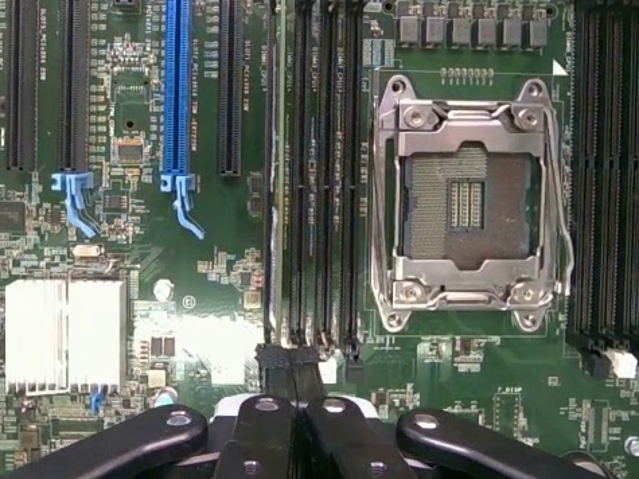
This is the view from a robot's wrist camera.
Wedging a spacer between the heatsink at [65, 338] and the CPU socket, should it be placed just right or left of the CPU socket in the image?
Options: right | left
left
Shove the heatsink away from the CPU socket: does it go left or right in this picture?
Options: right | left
left
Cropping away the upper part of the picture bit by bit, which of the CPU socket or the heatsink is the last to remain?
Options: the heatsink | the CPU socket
the heatsink
